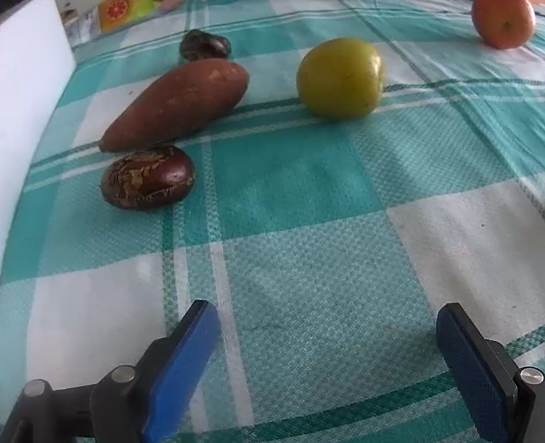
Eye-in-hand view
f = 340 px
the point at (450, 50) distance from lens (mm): 240
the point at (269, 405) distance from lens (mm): 102
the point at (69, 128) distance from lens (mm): 218
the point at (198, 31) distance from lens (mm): 226
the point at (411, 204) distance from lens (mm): 143
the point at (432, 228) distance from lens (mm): 134
